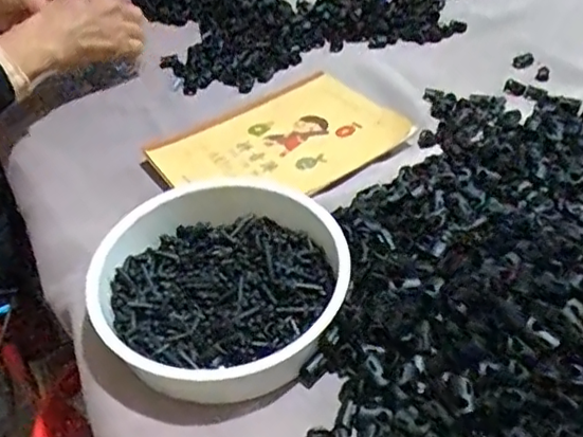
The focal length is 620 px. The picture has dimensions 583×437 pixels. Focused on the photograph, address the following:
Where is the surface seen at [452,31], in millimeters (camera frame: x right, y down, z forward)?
(179, -209, 695)

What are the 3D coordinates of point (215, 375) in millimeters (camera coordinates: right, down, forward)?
(-42, 86, 341)

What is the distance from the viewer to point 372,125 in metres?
0.57

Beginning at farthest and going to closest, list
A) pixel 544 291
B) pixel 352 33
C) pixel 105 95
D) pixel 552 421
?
pixel 352 33 → pixel 105 95 → pixel 544 291 → pixel 552 421

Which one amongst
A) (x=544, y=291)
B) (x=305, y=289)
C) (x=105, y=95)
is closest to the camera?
(x=544, y=291)

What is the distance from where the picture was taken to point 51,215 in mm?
572

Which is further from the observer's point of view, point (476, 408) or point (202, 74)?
point (202, 74)

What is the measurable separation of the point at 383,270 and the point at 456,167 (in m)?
0.13

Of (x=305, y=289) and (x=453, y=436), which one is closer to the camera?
(x=453, y=436)

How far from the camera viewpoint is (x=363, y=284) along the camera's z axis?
1.298ft

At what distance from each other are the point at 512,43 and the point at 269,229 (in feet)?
1.32

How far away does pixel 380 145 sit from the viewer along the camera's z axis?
554 millimetres

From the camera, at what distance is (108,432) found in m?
0.36

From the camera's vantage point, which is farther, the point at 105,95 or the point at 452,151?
the point at 105,95

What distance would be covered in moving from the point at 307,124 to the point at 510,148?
18.5 cm

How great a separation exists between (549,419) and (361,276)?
5.44 inches

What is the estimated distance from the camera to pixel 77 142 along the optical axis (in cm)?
59.3

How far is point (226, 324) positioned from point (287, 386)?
0.05 meters

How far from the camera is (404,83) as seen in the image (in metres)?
0.65

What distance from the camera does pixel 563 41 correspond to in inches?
26.77

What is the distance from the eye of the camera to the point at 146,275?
0.42m

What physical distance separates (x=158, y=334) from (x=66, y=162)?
0.27m

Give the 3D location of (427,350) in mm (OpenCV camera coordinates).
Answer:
(79, 77, 362)
